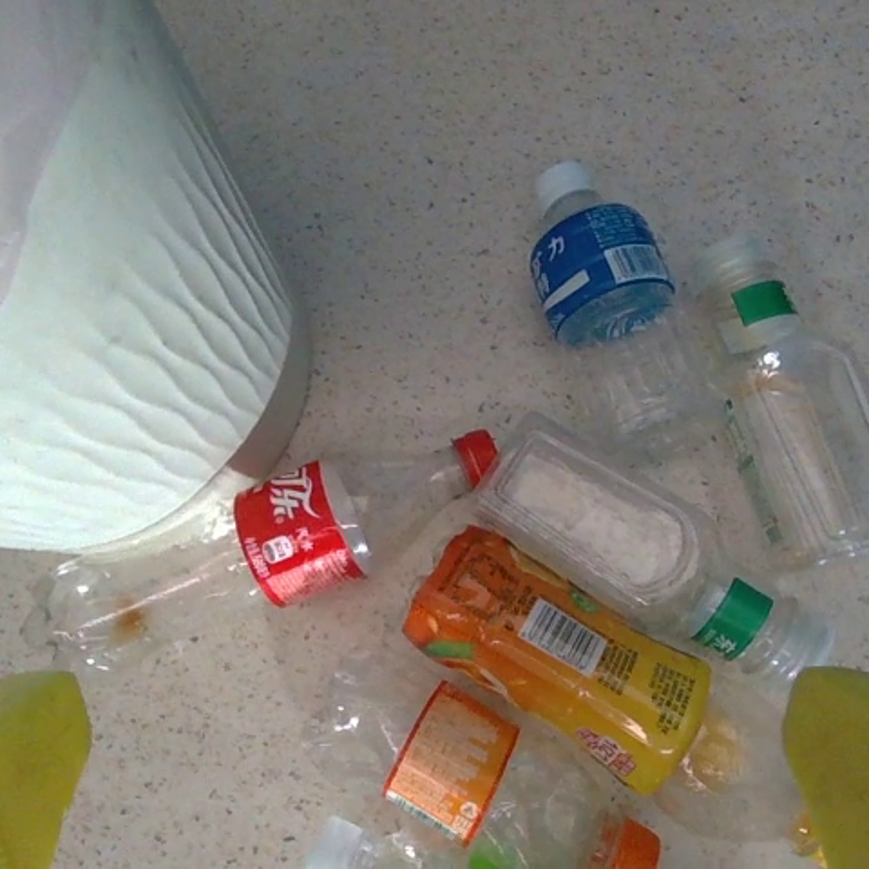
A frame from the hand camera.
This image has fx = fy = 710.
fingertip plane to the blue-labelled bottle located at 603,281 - 10.4 in.
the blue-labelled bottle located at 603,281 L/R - Right.
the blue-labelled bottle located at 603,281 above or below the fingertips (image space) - Above.
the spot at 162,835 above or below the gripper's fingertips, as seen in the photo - Below.
